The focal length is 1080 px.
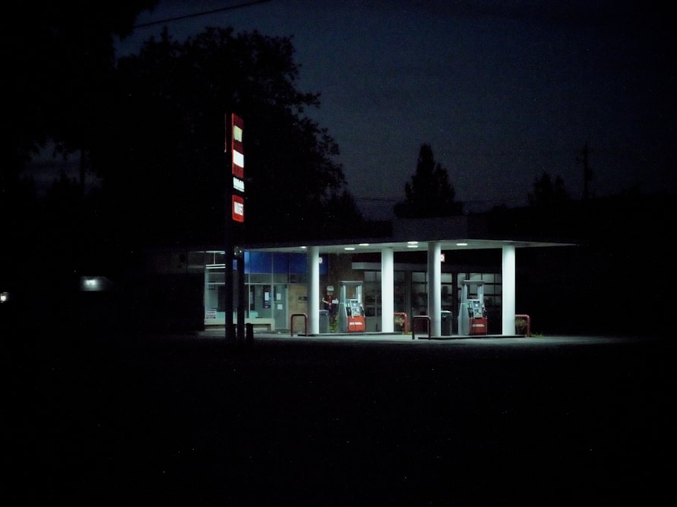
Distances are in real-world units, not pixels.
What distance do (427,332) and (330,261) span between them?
9.20 meters

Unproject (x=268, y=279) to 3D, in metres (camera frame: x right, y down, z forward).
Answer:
(-3.13, 1.16, 48.14)

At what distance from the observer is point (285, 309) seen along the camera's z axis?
4904 cm

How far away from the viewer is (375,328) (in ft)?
156

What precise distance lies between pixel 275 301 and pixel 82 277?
8.61 metres

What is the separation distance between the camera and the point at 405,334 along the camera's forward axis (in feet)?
149

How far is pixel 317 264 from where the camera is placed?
43536 mm

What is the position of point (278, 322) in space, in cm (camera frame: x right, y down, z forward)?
(-273, 311, 4895)

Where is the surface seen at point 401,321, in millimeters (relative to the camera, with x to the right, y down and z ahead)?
(2786, 2987, 47488)

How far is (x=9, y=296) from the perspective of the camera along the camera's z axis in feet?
184

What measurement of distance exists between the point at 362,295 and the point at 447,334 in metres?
6.65

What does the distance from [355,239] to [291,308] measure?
34.4 feet

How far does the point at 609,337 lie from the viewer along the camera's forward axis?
41.6 m

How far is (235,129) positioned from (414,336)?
11590mm

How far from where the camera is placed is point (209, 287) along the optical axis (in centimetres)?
4765

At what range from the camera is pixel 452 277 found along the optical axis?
179 feet

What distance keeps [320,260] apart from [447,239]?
8952 millimetres

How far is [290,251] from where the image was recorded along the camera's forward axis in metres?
47.8
